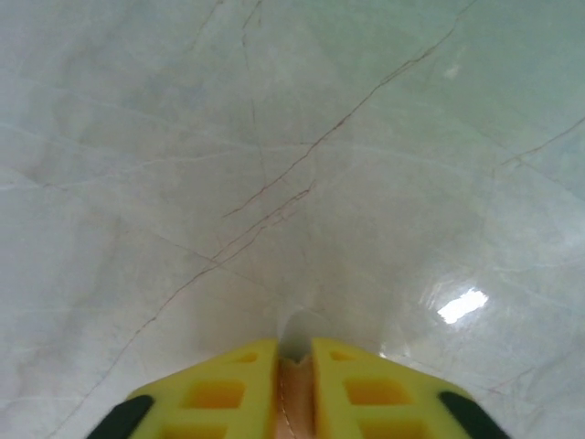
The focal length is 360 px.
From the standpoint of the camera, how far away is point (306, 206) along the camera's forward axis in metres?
0.086

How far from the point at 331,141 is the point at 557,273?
6.7 cm

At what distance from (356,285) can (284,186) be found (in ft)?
0.102

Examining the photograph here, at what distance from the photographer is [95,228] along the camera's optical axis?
87mm

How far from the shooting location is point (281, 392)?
0.289 ft

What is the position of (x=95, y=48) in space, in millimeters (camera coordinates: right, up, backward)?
(-42, 38, -78)

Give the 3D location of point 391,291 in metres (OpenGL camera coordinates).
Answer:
(0.026, -0.018, -0.092)

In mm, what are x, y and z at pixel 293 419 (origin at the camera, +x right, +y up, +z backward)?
(1, -48, -86)

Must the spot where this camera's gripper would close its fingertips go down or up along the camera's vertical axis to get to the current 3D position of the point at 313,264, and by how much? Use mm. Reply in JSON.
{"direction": "up", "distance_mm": 24}

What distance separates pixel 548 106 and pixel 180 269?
0.095 meters

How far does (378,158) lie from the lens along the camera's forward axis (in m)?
0.084

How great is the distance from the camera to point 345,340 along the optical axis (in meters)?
0.095

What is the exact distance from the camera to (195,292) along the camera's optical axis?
3.59 inches

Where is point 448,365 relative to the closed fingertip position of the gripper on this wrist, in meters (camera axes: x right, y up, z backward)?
(0.042, -0.004, -0.004)

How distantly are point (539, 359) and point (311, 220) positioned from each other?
74 millimetres

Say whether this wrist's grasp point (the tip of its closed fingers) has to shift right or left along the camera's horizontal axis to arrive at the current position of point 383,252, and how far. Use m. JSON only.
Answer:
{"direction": "right", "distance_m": 0.022}

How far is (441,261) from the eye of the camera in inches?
3.54

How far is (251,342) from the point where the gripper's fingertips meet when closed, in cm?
1.2

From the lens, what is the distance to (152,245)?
0.088 metres

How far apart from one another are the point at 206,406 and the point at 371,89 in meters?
0.077

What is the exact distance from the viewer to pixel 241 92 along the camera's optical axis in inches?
3.17
